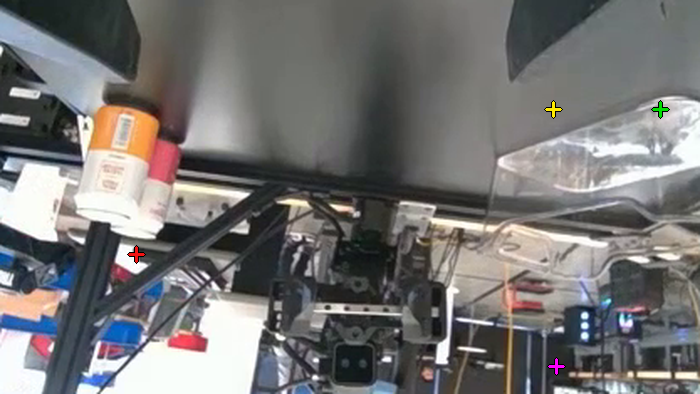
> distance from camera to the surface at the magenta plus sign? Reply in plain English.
Close to 426.6 cm.
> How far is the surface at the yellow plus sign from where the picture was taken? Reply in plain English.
Somewhere near 50.1 cm.
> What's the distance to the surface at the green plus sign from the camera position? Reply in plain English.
Maybe 45.9 cm.
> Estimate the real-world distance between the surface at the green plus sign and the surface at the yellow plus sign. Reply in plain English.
Looks like 8.9 cm.
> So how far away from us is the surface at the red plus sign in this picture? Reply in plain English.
Its depth is about 91.0 cm.
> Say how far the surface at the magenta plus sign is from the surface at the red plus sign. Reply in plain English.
My estimate is 406.6 cm.
